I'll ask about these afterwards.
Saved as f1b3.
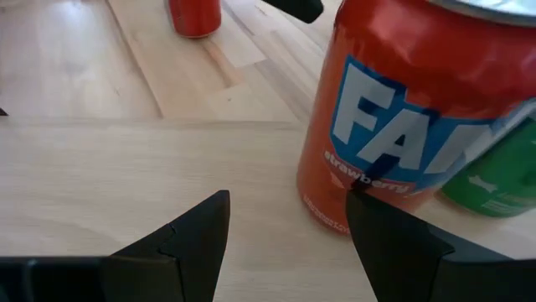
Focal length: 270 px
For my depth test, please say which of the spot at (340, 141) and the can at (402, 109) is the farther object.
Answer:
the spot at (340, 141)
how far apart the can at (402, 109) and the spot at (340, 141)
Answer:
2.7 centimetres
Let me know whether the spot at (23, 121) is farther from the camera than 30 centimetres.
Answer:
nope
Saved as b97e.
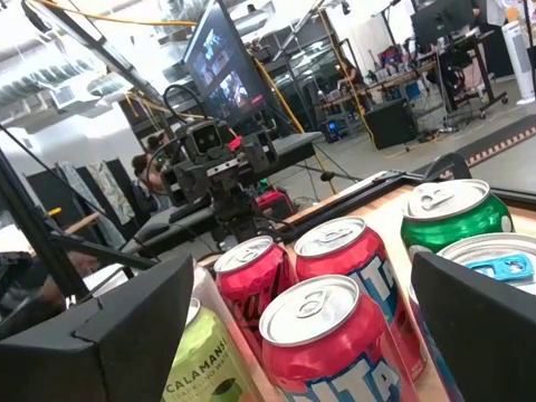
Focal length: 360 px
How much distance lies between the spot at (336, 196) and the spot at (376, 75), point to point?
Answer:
438.6 centimetres
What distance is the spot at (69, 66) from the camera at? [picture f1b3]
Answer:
29.9 centimetres
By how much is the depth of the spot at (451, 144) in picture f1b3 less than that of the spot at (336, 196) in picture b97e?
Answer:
78.7 centimetres
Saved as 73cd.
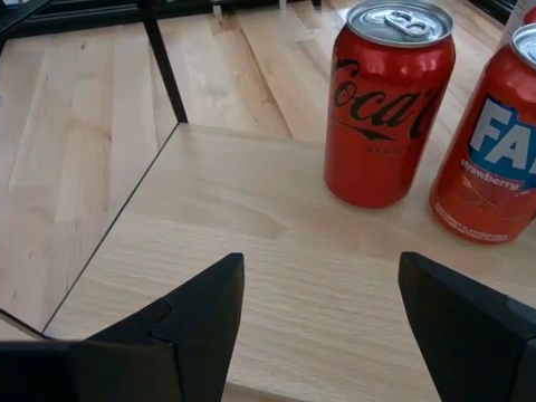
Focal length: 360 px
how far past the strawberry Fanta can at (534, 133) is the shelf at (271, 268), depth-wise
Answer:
7.2 centimetres
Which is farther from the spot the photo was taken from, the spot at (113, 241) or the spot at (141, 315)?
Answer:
the spot at (113, 241)
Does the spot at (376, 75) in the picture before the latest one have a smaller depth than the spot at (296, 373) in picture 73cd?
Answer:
nope
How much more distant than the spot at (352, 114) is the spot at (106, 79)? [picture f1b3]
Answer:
19.7 centimetres
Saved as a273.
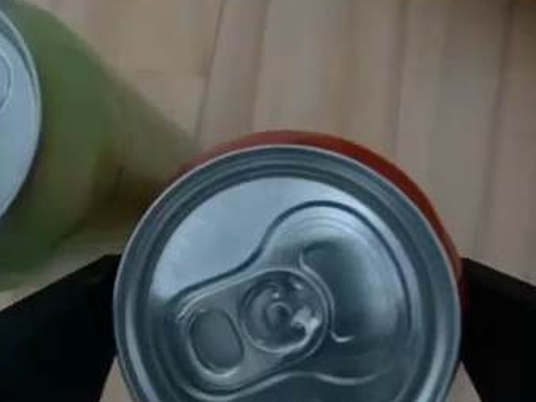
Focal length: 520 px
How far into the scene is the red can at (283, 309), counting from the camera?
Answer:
8.1 centimetres
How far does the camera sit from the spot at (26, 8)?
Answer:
9.5 centimetres
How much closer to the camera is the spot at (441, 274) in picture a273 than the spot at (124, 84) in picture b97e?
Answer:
458.2 centimetres
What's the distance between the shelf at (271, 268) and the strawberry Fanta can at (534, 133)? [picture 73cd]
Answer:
15.9 centimetres
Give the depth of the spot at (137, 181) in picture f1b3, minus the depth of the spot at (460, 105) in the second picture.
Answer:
-426.0 centimetres
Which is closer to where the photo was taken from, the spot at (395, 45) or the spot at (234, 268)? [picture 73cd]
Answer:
the spot at (234, 268)
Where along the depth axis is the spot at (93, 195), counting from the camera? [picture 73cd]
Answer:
34.5 centimetres
